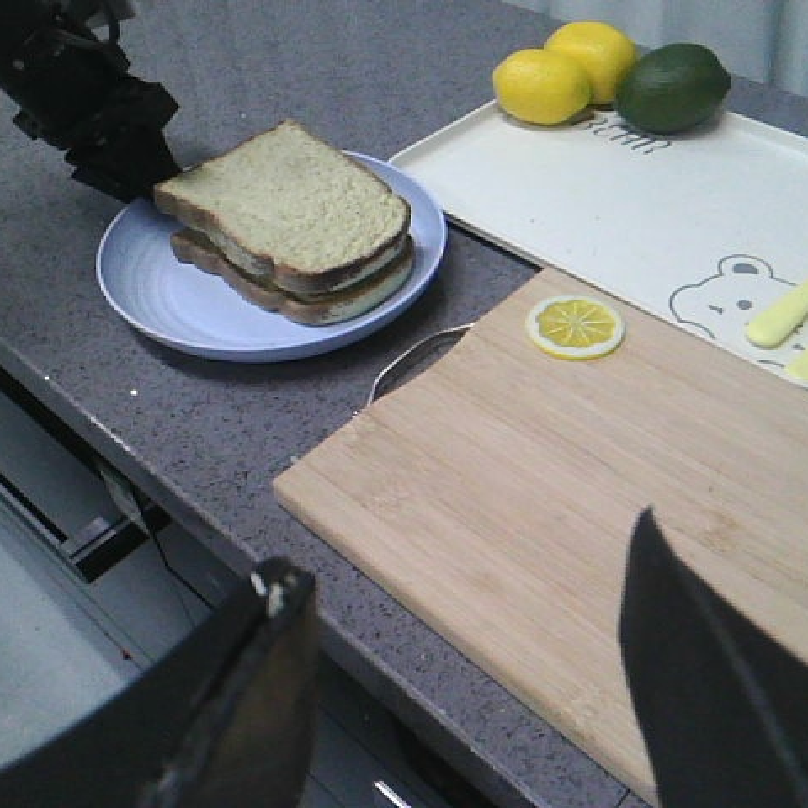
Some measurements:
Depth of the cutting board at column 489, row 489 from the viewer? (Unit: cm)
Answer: 41.4 centimeters.
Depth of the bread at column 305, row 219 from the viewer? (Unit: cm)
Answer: 51.7 centimeters.
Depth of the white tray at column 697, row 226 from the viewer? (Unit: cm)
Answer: 59.7 centimeters.
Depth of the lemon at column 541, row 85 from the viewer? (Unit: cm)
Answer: 66.7 centimeters.
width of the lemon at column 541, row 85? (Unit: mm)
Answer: 78 millimeters.
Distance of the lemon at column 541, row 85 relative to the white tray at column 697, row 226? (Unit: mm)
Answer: 179 millimeters.
